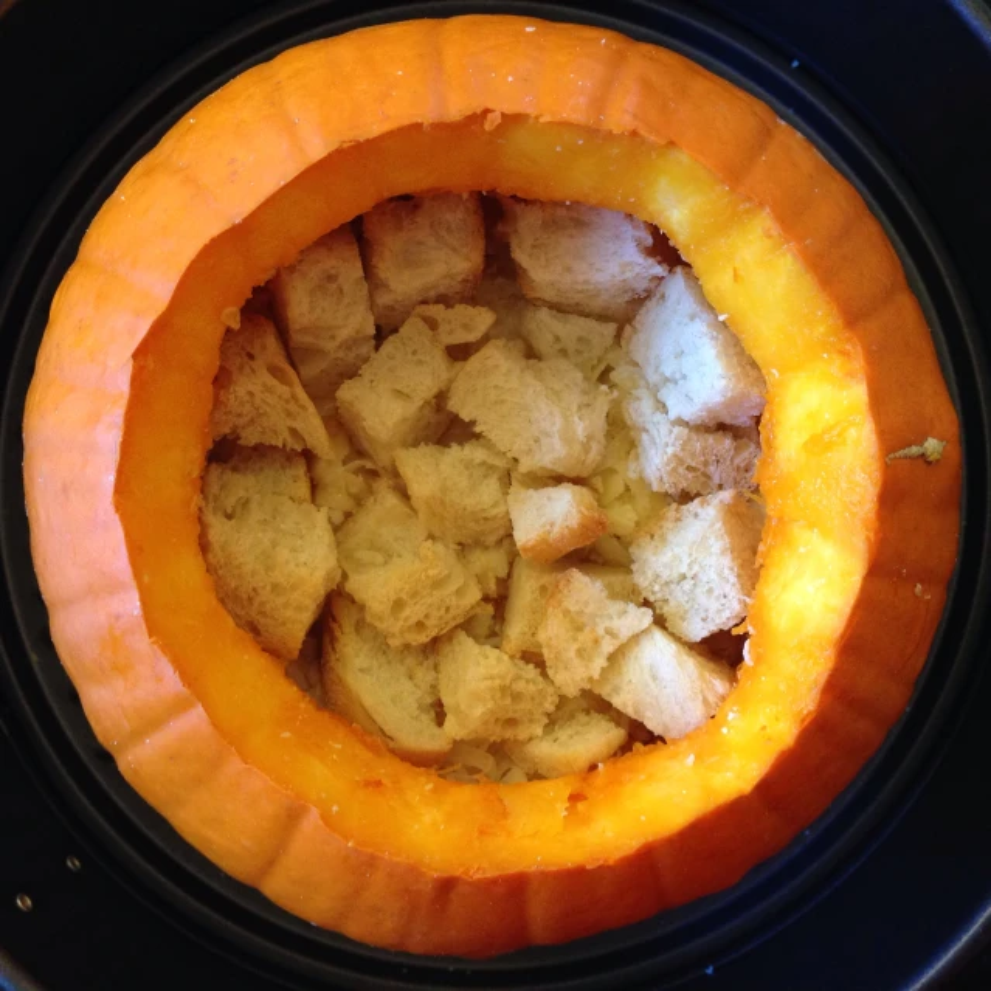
The bread cube pile seen at [489, 483]: how wide? No need to be exact.
~164 mm
How long is the white bread cube seen at [267, 545] in actual size? No need to be exact.
~59 mm
Would you mind estimating how wide the pumpkin seen at [808, 483] is? No need to be exact.
~244 mm
Planning a pinch grasp: is the white bread cube seen at [267, 545] narrower than the 80 mm finger gap? Return a boolean.
true
How distant is the bread cube pile seen at [489, 483] from the white bread cube seen at [267, 545]? No need to be exact.
~69 mm
